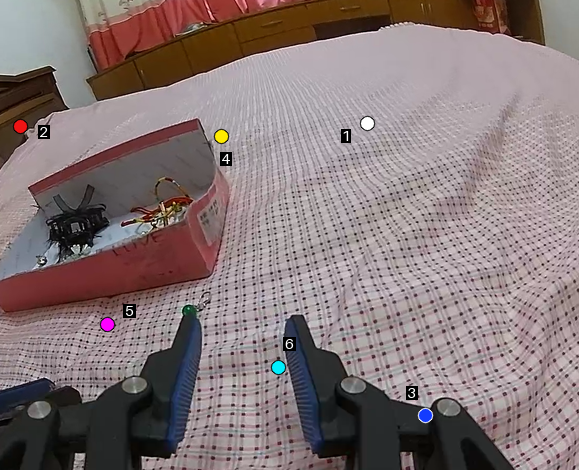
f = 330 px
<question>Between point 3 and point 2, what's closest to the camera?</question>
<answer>Point 3.</answer>
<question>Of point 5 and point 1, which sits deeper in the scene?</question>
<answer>Point 1.</answer>
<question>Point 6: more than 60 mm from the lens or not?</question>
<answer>Yes.</answer>
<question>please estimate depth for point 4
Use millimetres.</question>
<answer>460 mm.</answer>
